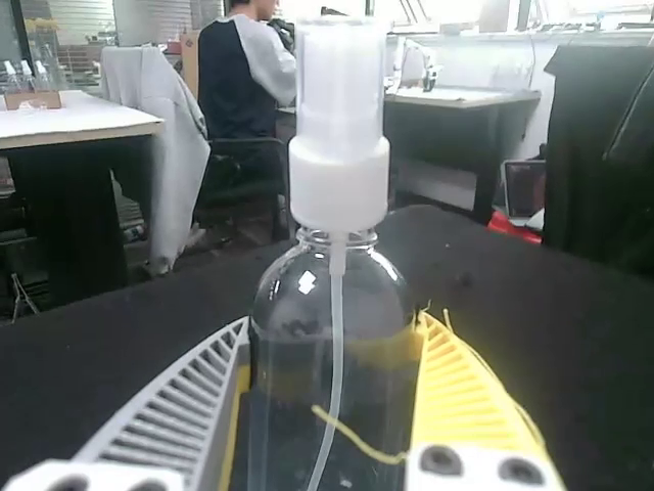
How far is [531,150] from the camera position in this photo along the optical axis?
2.238 m

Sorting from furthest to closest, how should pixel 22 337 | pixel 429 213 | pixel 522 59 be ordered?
pixel 522 59 → pixel 429 213 → pixel 22 337

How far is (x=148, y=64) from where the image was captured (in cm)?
149.9

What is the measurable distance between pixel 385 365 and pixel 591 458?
7.00 inches

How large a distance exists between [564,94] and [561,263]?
288 mm

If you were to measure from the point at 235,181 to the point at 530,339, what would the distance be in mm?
1554

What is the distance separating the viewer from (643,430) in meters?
0.238

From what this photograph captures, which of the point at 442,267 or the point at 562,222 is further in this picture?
the point at 562,222

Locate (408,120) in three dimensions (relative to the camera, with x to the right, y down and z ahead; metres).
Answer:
(0.486, -0.614, 2.409)

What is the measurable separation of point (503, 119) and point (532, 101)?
0.148 metres

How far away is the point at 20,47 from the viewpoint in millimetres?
2066

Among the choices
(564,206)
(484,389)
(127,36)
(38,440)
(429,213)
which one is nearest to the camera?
(484,389)

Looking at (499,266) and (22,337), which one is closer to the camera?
(22,337)

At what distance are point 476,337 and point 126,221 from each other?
6.175 feet

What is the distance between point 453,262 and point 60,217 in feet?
4.982

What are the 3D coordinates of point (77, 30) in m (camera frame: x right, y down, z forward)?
(-1.288, -1.132, 2.529)

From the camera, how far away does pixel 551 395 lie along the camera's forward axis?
0.261 metres

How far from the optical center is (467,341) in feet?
1.016

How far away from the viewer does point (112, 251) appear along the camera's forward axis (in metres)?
1.635

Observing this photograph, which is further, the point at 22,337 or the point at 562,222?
the point at 562,222

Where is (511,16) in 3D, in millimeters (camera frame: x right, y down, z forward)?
(963, -1085, 2282)

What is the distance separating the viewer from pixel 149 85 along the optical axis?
1.507m

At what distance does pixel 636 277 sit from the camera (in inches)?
15.38
